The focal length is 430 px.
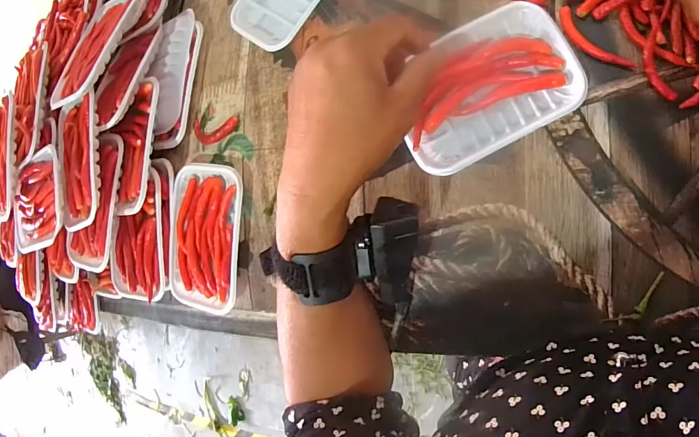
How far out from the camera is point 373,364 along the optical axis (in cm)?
30.7

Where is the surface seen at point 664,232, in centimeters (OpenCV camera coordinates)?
(22.0, 0.9, 24.5)

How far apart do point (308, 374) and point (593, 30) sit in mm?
329

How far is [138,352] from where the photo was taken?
150.6 centimetres

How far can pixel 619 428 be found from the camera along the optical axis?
156 millimetres

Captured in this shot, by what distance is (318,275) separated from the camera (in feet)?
0.849

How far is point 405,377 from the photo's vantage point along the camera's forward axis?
1092 mm

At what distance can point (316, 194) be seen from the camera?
239 millimetres

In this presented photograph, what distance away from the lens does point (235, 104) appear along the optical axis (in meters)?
0.401

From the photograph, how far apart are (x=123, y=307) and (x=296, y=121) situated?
1.377 feet

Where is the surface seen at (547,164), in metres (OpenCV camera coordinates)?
(0.139, -0.040, 0.281)

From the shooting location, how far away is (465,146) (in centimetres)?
30.0

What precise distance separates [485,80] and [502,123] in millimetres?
34

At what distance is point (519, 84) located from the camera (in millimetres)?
280

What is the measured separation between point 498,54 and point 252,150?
0.753 feet

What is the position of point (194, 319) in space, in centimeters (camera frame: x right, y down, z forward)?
(-17.4, 10.3, 43.6)

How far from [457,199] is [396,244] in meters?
0.067
